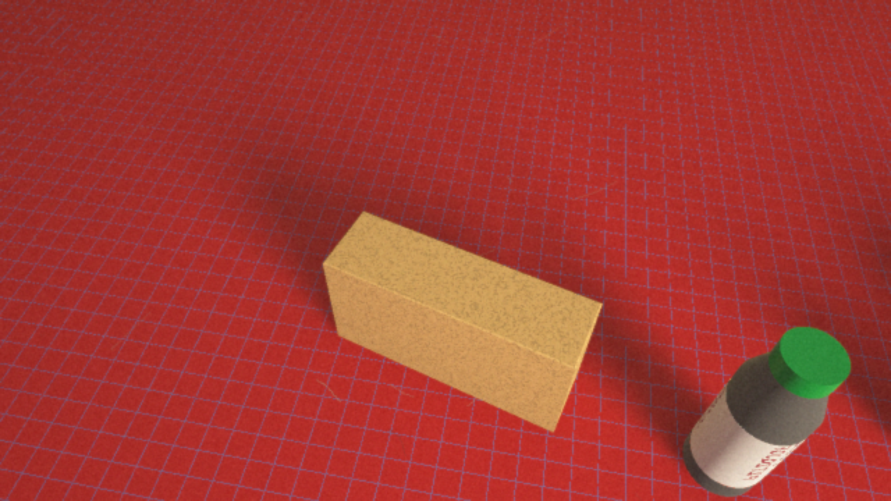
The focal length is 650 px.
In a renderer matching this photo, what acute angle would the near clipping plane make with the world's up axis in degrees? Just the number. 51
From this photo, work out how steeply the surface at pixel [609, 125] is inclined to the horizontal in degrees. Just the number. 0
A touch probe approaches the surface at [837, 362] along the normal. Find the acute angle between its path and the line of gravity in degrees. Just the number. 0
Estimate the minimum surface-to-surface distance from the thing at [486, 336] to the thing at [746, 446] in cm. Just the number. 7.3
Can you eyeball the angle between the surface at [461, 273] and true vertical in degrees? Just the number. 90
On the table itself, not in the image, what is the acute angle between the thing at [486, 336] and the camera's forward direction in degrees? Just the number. 65
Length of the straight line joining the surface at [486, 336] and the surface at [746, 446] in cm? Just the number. 14.2
